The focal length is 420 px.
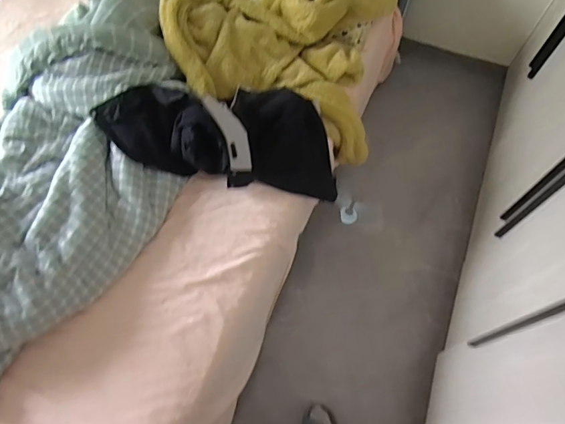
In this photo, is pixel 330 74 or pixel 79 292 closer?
pixel 79 292

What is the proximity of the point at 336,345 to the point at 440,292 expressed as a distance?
455 mm

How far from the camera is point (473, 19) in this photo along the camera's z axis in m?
1.797

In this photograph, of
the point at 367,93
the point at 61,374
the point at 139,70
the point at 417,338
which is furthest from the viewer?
the point at 367,93

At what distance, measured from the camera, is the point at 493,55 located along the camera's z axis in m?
1.858

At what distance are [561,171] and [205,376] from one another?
100.9 centimetres

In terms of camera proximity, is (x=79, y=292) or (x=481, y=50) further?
(x=481, y=50)

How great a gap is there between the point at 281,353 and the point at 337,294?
1.062 feet

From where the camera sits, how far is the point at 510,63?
185.0 centimetres

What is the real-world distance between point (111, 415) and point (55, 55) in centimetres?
98.9

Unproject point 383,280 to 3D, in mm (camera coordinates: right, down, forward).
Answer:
(407, 276, 1741)

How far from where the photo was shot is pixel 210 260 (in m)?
1.142

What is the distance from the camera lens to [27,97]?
122.6 cm

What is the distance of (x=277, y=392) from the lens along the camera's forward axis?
1.523m

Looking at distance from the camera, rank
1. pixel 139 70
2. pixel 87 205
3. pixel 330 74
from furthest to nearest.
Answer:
pixel 330 74 > pixel 139 70 > pixel 87 205

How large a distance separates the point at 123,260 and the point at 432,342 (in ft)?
3.569

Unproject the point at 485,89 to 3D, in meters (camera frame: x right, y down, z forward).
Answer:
(0.870, -0.528, 1.854)

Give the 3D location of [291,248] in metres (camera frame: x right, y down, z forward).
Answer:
(0.030, 0.121, 1.396)

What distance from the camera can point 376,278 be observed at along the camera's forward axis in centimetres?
173.9

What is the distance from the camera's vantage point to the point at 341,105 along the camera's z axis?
1385 mm

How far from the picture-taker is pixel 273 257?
1.257 metres

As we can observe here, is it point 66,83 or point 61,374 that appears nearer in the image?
point 61,374

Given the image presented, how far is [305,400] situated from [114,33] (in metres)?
1.368
